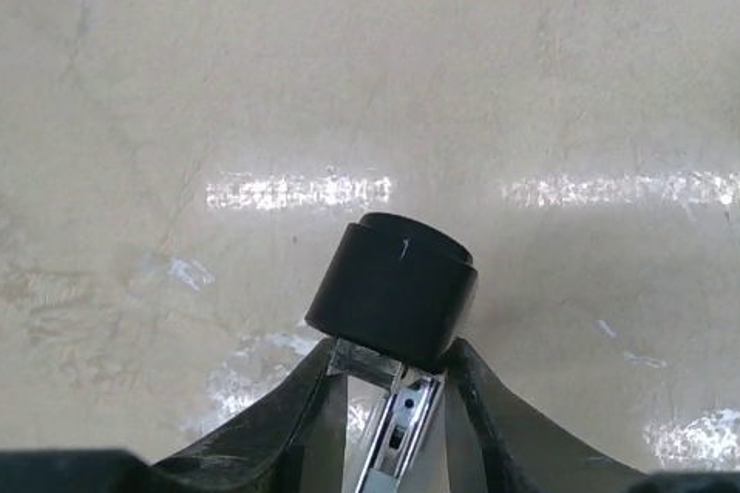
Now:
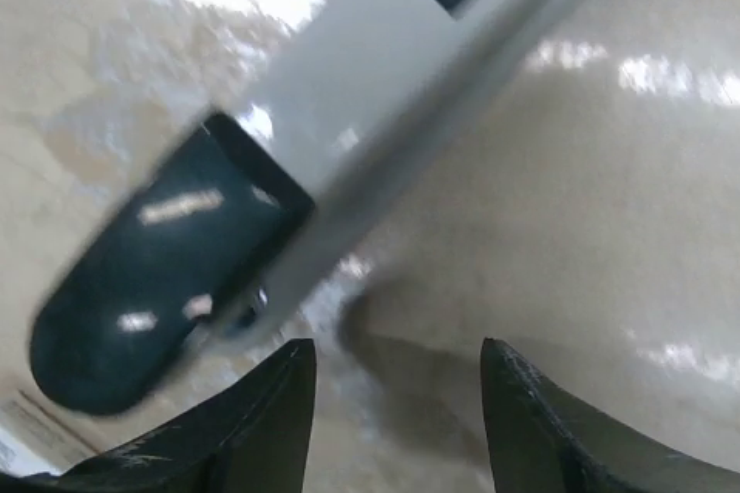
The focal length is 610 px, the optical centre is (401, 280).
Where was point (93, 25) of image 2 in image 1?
[207, 371]
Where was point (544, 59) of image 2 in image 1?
hidden
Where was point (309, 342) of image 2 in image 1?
on the gripper
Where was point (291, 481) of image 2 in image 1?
on the gripper
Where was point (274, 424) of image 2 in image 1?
on the gripper
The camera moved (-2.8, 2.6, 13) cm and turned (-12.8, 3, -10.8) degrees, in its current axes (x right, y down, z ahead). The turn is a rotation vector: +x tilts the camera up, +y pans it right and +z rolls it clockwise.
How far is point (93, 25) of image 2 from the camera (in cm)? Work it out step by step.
In image 1: (207, 371)
Lens distortion: small
Without the rotation = (207, 371) rotated by (12.8, -3, 10.8) degrees = (171, 193)
Parallax in y = 193 - 25 = 168 px
Pixels from centre = 193 - 280 = -87 px
Depth = (focal length · move down - pixels from centre · move ahead) / parallax = (610 · 2.6 - (-87) · 13) / 168 = (1586 - (-1131)) / 168 = 2717 / 168 = 16.2 cm
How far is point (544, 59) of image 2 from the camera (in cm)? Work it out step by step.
In image 1: hidden, so can't triangulate
Depth by eye ≈ 13.5 cm
